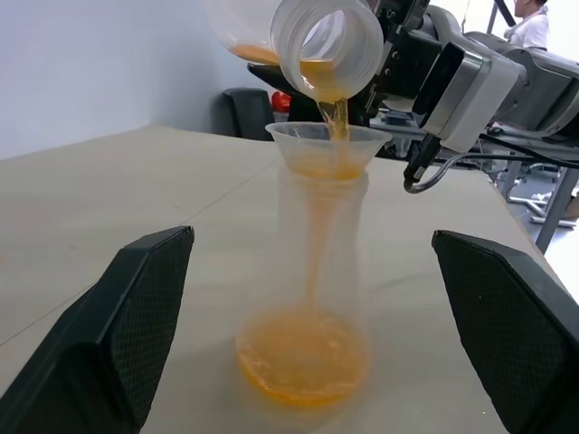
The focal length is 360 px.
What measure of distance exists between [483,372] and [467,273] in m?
0.02

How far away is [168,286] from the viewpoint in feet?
0.26

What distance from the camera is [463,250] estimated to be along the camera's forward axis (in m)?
0.09

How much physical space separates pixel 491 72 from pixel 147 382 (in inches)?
7.46

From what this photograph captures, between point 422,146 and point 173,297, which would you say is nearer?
point 173,297

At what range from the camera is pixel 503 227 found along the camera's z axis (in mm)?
503

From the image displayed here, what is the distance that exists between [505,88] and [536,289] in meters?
0.15

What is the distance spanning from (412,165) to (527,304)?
0.17m

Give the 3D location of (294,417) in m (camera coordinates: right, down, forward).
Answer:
(0.003, 0.115, 0.204)

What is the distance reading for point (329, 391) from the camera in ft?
0.72

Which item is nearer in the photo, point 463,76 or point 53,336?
point 53,336

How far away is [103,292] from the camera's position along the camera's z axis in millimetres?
63

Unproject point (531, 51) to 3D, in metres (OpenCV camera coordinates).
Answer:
(0.157, -0.108, 0.228)

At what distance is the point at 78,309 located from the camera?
0.06 m

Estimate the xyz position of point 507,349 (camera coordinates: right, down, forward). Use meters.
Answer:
(0.041, 0.025, 0.067)

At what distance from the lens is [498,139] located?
279 millimetres

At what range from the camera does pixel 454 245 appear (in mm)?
92

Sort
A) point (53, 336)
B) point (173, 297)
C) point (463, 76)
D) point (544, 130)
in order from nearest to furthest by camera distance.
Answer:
point (53, 336) < point (173, 297) < point (463, 76) < point (544, 130)

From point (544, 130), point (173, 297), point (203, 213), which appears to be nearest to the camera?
point (173, 297)

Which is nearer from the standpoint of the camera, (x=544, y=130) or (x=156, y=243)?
(x=156, y=243)

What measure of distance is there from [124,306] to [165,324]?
18mm

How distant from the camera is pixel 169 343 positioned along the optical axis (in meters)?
0.08

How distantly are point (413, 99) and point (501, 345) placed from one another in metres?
0.16
